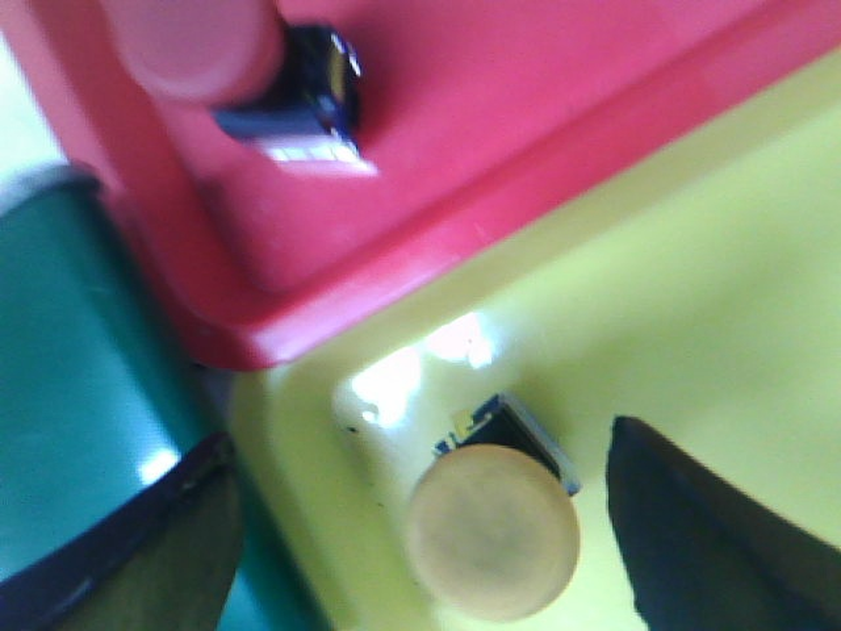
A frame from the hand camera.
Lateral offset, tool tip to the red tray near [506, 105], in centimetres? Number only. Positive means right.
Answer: 2.5
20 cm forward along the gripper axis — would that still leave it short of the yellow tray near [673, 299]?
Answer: No
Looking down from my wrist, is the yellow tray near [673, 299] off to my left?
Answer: No
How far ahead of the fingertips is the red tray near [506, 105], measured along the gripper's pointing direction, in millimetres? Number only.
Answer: 123
